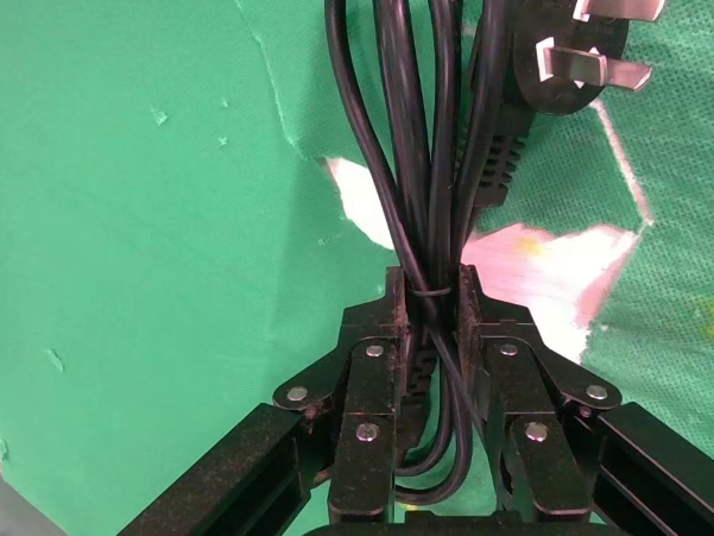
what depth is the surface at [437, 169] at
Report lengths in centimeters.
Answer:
13.9 centimeters from the camera.
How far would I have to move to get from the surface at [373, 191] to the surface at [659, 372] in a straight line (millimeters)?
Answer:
Around 111 millimeters, point to point.
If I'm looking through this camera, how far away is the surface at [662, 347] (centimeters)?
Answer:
It's about 14.7 centimeters away.
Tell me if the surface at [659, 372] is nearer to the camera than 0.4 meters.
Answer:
yes
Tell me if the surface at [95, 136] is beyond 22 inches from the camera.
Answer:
no
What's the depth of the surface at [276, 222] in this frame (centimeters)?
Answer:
21.1 centimeters, roughly.
